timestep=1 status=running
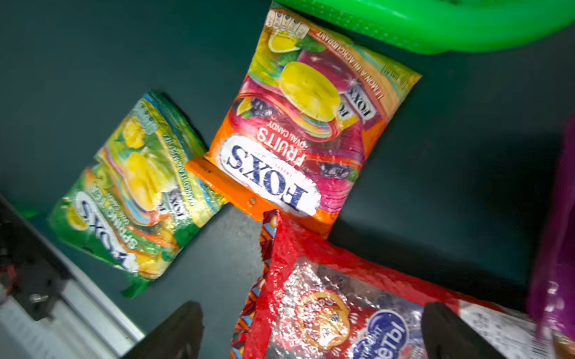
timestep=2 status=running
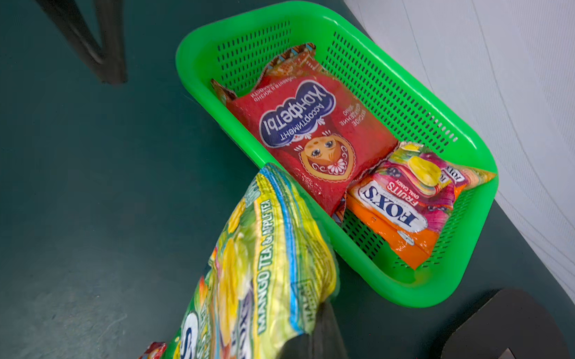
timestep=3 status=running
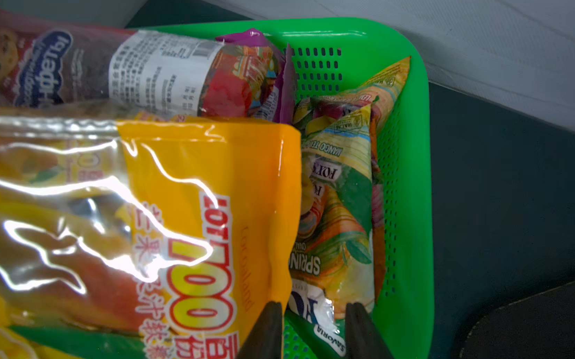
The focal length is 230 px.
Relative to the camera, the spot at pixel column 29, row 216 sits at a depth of 104 millimeters.
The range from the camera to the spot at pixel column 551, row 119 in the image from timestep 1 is 169 millimeters.
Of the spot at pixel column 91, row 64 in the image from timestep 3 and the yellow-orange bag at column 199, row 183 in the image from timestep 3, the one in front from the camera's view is the yellow-orange bag at column 199, row 183 in the image from timestep 3.
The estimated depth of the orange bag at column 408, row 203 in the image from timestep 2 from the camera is 284 millimeters.
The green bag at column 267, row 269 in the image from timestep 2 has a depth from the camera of 88 millimeters.
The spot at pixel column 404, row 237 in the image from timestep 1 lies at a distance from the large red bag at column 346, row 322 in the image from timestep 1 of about 85 millimeters.
